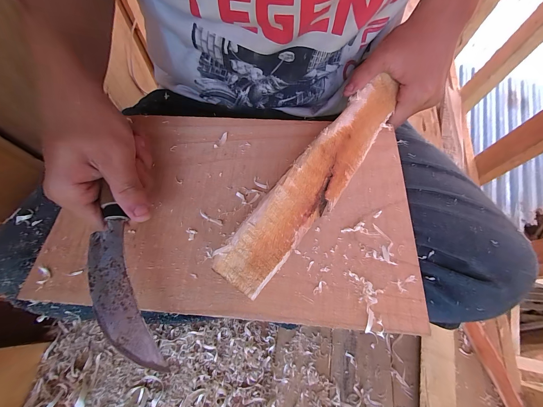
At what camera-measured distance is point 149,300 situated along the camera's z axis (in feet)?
0.651

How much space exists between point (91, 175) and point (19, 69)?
0.229 meters

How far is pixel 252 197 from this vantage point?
0.236m

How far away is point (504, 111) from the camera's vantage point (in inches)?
56.90

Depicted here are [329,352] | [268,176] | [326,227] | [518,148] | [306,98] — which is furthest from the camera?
[518,148]

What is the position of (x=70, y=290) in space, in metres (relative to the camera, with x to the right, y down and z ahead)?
(-0.165, 0.071, 0.202)

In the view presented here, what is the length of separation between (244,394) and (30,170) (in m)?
0.430

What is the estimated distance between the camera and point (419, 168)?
0.269 metres

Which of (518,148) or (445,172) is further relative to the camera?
(518,148)

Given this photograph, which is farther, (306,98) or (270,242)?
(306,98)

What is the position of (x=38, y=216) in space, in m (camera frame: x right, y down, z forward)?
(-0.235, 0.013, 0.248)

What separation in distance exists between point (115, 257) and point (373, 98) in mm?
272

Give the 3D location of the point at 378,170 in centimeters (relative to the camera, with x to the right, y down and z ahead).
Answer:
(10.7, -3.3, 24.6)

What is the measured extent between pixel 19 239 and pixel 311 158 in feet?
0.938

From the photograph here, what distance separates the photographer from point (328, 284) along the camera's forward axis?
0.658ft

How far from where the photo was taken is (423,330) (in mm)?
183

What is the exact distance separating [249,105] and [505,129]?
5.938 ft

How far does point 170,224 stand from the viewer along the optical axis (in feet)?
0.745

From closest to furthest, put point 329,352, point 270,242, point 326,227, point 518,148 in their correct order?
1. point 270,242
2. point 326,227
3. point 329,352
4. point 518,148

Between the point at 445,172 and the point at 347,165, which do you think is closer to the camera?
the point at 347,165

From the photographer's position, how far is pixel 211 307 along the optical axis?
196mm

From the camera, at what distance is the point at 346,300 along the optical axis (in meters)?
0.196

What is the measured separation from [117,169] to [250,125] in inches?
5.63
